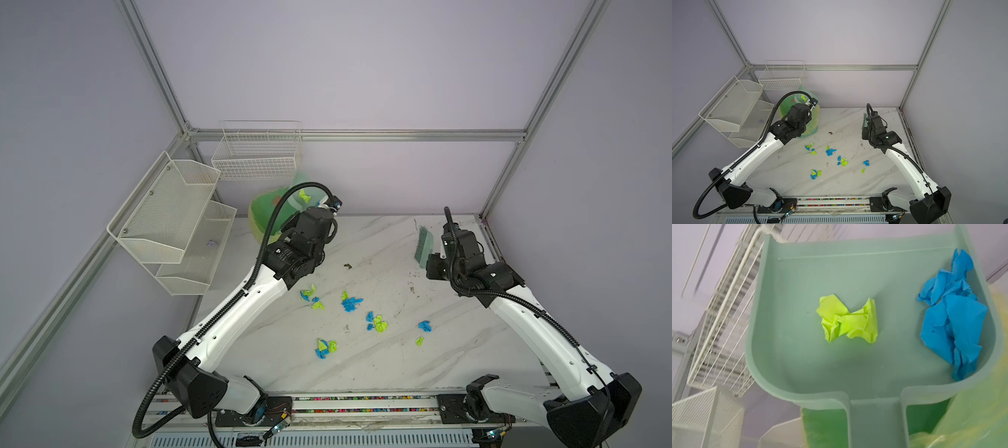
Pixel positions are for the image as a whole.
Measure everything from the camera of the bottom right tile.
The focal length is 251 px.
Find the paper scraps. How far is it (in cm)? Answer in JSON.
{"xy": [848, 324], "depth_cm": 16.2}
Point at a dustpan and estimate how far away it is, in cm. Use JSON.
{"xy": [851, 266], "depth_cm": 18.4}
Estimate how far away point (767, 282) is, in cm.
16.7
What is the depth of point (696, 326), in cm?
50.4
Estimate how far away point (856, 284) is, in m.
0.180
